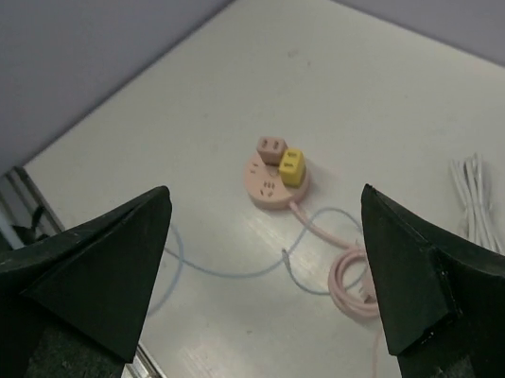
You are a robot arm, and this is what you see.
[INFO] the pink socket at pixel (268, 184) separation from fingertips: 0.41 metres.
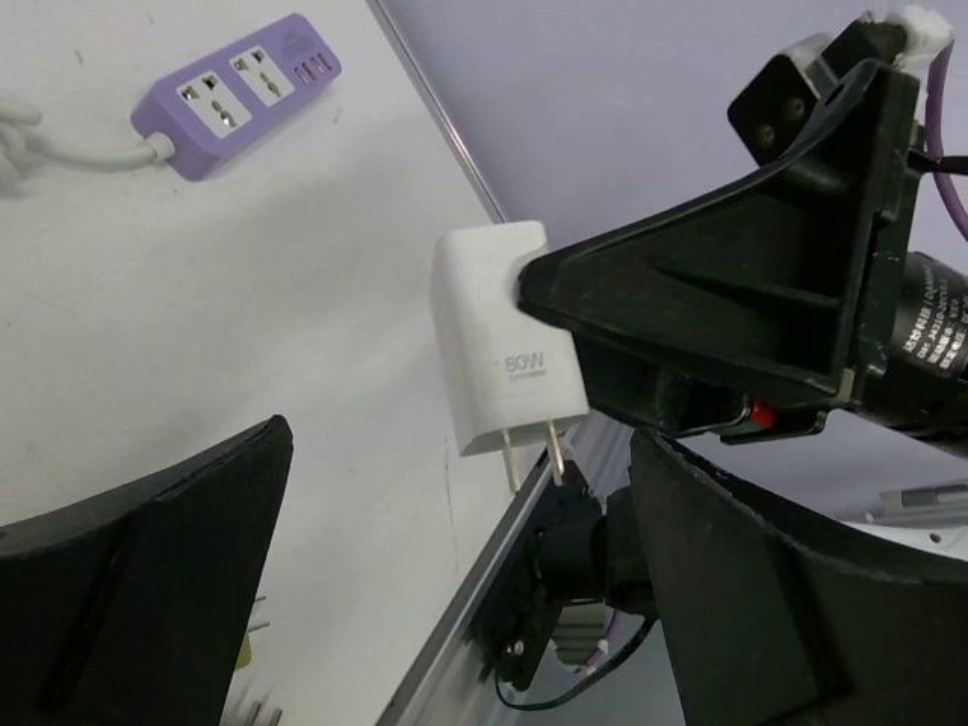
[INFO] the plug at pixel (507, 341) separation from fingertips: 0.03 metres.
